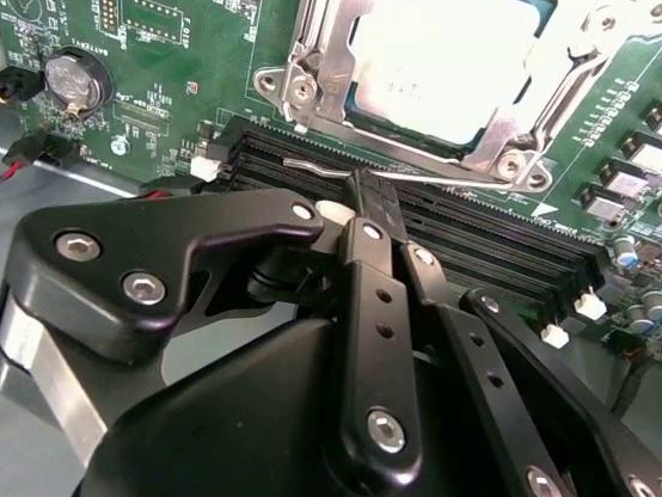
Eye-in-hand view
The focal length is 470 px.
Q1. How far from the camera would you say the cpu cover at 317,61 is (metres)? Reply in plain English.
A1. The depth of the cpu cover at 317,61 is 0.14 m.

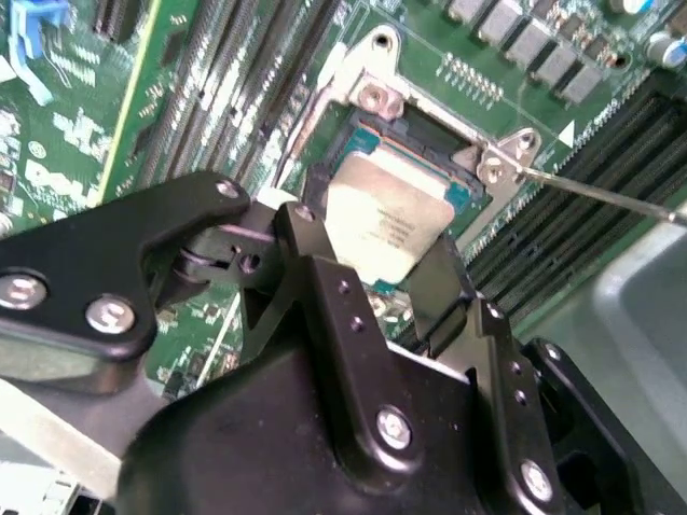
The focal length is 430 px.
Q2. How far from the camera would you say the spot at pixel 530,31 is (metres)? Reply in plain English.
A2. The depth of the spot at pixel 530,31 is 0.11 m.

